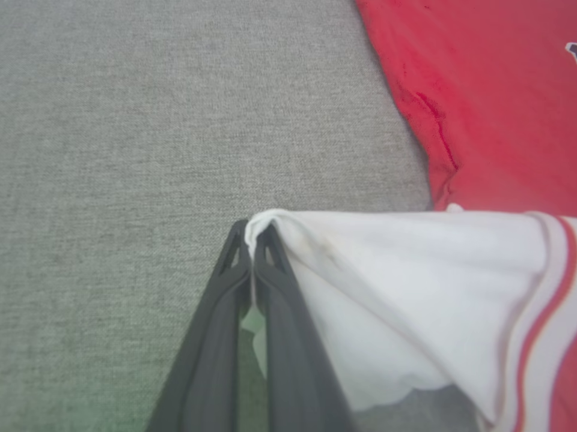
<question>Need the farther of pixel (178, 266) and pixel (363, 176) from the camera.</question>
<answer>The more distant is pixel (363, 176).</answer>
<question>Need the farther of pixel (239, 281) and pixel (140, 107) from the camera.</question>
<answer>The more distant is pixel (140, 107).</answer>
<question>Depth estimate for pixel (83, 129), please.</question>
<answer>126 millimeters from the camera.</answer>
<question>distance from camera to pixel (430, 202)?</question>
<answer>Maybe 130 millimeters.</answer>
